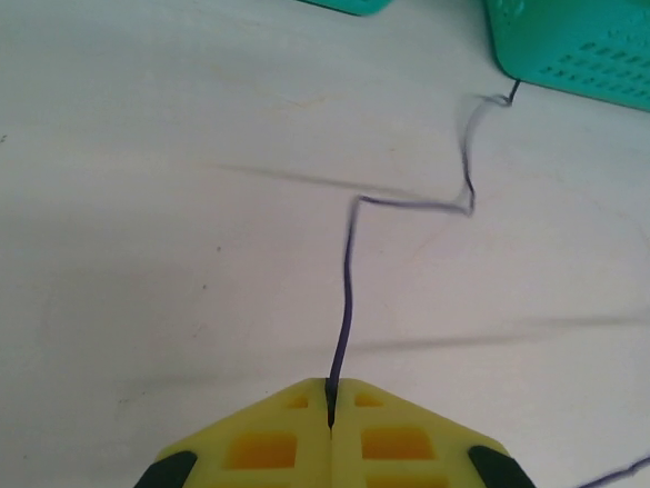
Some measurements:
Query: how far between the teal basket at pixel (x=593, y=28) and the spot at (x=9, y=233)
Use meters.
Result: It's about 0.260 meters.
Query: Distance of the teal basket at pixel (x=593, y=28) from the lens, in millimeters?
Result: Close to 200 millimeters.
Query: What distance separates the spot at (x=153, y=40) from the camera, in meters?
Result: Roughly 0.191 meters from the viewpoint.
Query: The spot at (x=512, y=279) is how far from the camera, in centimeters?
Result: Estimated at 21.5 centimeters.
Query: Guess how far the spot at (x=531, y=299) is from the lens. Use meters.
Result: Roughly 0.215 meters.
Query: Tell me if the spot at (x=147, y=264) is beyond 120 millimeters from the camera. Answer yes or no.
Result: yes
